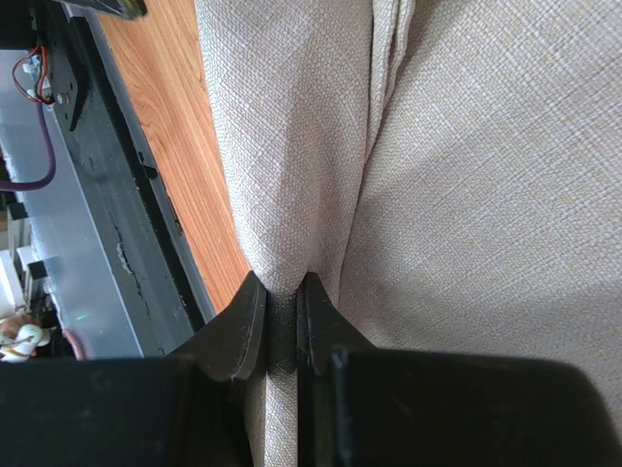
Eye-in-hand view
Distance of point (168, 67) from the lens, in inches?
8.3 inches.
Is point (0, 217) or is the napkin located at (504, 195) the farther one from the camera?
Point (0, 217).
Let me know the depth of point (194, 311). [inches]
10.8 inches.
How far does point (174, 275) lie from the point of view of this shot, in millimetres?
276 millimetres.
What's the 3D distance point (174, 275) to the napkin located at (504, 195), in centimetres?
22.4 centimetres.
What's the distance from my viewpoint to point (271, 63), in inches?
4.2 inches.
